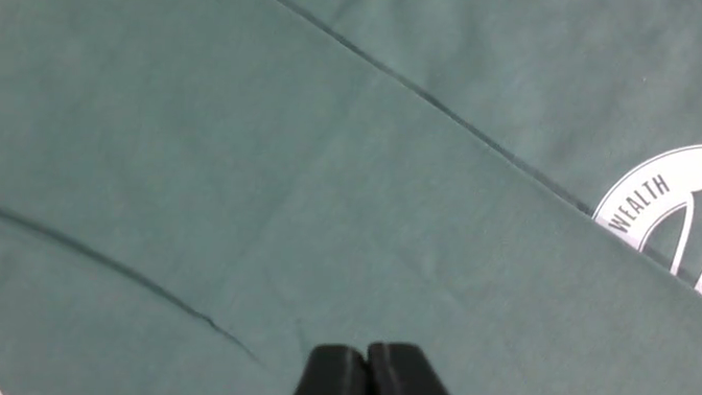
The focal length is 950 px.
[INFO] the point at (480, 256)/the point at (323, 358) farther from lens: The point at (480, 256).
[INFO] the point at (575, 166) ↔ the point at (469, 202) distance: 36 mm.
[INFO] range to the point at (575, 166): 314 mm.
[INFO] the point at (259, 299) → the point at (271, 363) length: 22 mm.
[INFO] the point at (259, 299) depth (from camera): 324 mm.
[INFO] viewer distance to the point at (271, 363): 322 mm.
